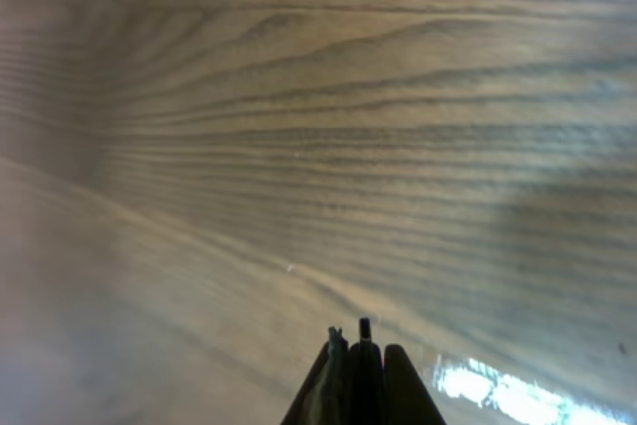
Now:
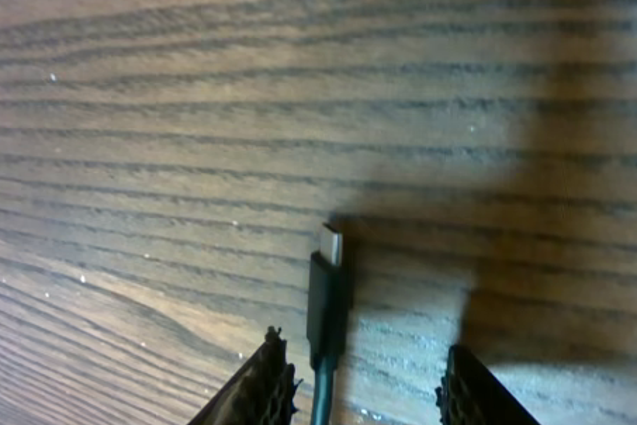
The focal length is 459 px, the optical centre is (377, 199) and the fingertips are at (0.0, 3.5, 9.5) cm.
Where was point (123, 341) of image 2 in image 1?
[306, 309]
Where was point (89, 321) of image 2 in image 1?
[288, 295]
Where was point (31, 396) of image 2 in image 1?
[242, 344]
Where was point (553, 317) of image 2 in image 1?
[559, 300]
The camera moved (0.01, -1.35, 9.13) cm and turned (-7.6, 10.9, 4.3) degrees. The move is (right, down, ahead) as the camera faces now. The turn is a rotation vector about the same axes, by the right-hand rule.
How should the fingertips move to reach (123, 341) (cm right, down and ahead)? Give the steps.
Match in image 1: (306, 309)
Lens distortion: small
Corrected for the turn = (306, 309) rotated by (7.6, -10.9, -4.3) degrees = (222, 258)
Disparity in x = 222 − 123 = 99 px
Pixels from centre = 222 − 377 = -155 px
Depth = (focal length × move right − pixels from centre × move ahead) / disparity = (459 × 0.01 − (-155) × 9.13) / 99 = (4.59 − (-1415.15)) / 99 = 1419.74 / 99 = 14.3 cm
Right of the camera = (x − centre x) × depth / focal length = (123 − 377) × 14.3 / 459 = -7.9 cm
Down from the camera = (y − centre y) × depth / focal length = (341 − 199) × 14.3 / 459 = 4.4 cm
Offset = (right, down, depth) − fingertips = (-7.9, 4.4, 14.3) − (0.0, 3.5, 9.5) = (-7.9, 0.9, 4.8) cm
Between the fingers? no
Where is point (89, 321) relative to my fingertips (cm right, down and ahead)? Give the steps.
Match in image 1: (288, 295)
Lens distortion: small
Corrected for the turn = (288, 295) rotated by (7.6, -10.9, -4.3) degrees = (201, 246)
Disparity in x = 201 − 89 = 112 px
Pixels from centre = 201 − 377 = -176 px
Depth = (focal length × move right − pixels from centre × move ahead) / disparity = (459 × 0.01 − (-176) × 9.13) / 112 = (4.59 − (-1606.88)) / 112 = 1611.47 / 112 = 14.4 cm
Right of the camera ≈ -9.2 cm
Down from the camera ≈ 3.9 cm
Offset = (right, down, depth) − fingertips = (-9.2, 3.9, 14.4) − (0.0, 3.5, 9.5) = (-9.2, 0.4, 4.9) cm
Between the fingers? no
